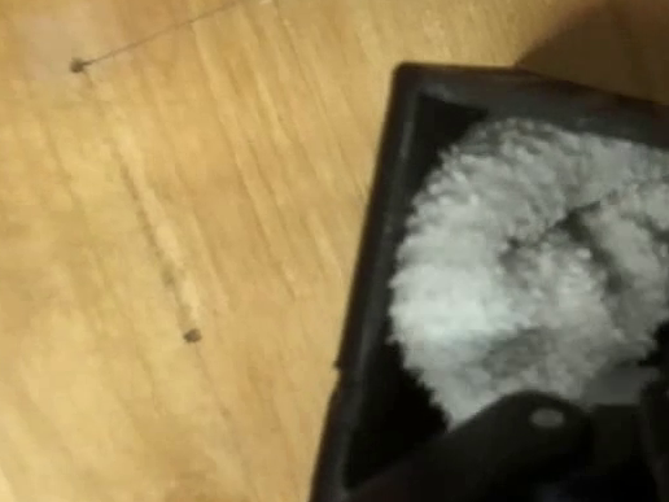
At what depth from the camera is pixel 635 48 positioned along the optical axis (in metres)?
0.25

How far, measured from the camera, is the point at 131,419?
320 mm

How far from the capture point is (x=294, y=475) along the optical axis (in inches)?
12.08

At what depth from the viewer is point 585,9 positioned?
0.25 meters

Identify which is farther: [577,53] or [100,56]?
[100,56]

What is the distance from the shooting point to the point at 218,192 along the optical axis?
0.29 meters

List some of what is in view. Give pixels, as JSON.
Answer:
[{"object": "towel", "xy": [488, 305]}]

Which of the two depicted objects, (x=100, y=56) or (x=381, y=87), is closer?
(x=381, y=87)

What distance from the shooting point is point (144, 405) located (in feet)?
1.04

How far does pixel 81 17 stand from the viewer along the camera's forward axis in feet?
0.97

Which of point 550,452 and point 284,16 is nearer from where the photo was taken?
point 550,452

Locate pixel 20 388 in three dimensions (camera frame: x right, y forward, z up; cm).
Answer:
(-9.6, 32.9, -4.3)

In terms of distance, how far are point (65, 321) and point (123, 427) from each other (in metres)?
0.04

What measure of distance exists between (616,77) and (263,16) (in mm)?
102

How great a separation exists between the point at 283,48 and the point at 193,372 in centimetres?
10.4

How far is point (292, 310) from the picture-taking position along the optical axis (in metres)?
0.30

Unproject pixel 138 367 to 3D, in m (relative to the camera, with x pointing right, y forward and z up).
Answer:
(-0.059, 0.315, -0.036)

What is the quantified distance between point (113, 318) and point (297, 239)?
0.213 ft
